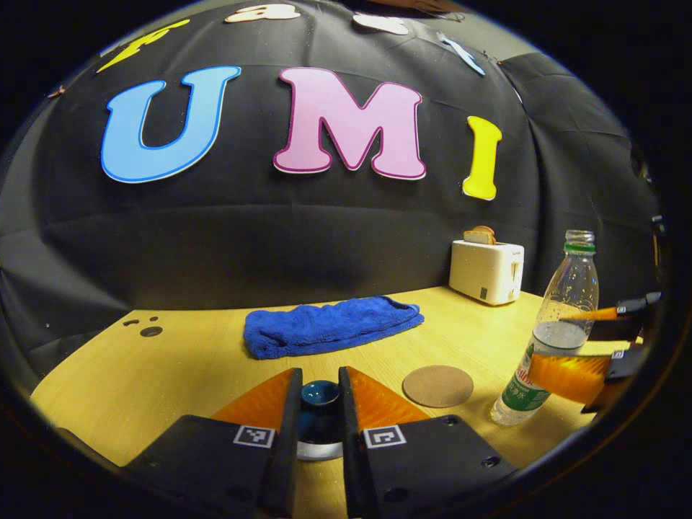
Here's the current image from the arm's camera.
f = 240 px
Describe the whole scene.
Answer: A gripper with orange fingers reaches over a light wooden table holding a folded blue cloth, a round brown coaster, a clear bottle with a green label and a white toaster with bread in it. Behind the table hangs a black cloth decorated with large colorful letters, including a blue U, a pink M and a yellow I.
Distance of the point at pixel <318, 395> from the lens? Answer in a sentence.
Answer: That's 110 mm.
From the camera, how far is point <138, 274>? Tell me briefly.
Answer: Estimated at 380 mm.
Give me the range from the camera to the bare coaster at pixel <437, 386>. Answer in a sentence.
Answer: I'd say 244 mm.
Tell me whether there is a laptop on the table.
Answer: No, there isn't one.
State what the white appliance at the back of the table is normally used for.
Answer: It is used for browning slices of bread with heat.
